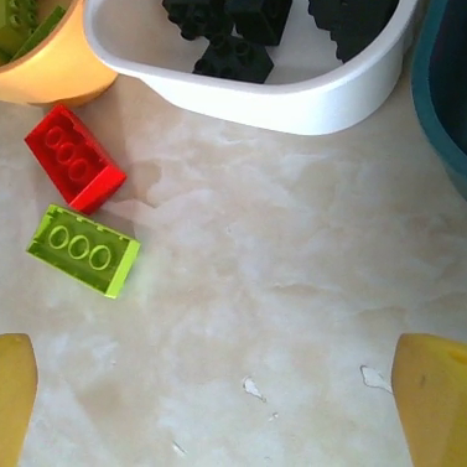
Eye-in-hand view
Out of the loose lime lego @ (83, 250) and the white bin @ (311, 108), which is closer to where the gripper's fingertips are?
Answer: the white bin
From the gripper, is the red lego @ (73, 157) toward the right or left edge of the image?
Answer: left
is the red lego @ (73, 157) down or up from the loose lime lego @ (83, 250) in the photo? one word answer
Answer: up
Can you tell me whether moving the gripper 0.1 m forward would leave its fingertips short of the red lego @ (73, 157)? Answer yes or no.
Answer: yes
